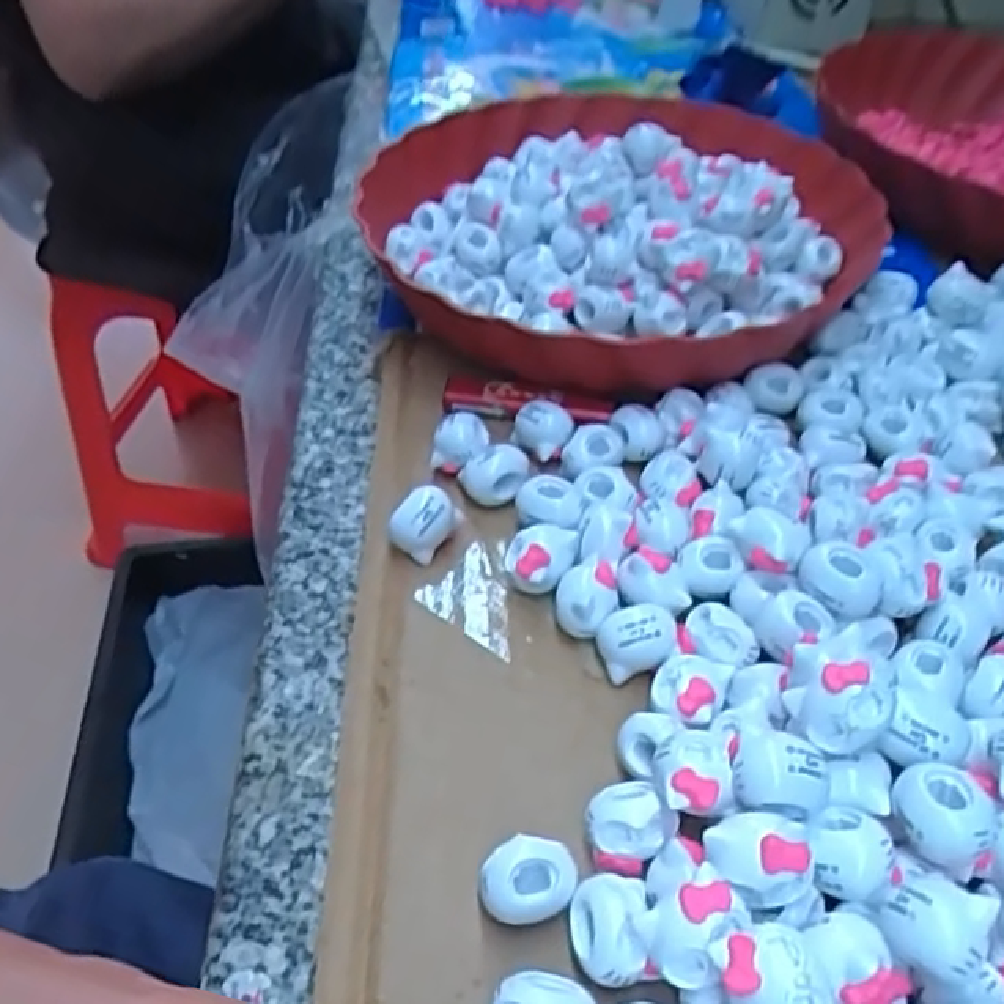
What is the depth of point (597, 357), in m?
0.416
